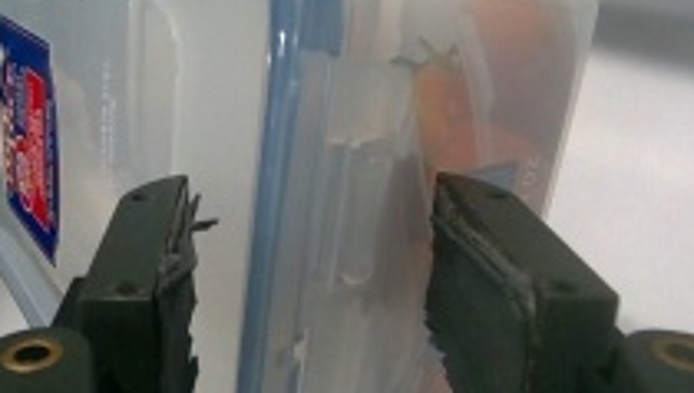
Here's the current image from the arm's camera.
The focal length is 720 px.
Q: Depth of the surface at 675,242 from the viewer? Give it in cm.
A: Roughly 19.2 cm from the viewpoint.
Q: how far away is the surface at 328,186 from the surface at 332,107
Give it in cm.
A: Just about 1.0 cm.
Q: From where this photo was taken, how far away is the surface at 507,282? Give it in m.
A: It's 0.081 m away.
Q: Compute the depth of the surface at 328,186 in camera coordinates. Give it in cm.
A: Close to 8.8 cm.
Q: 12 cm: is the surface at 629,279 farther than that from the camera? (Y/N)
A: Y.
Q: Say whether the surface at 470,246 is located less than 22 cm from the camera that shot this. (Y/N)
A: Y.
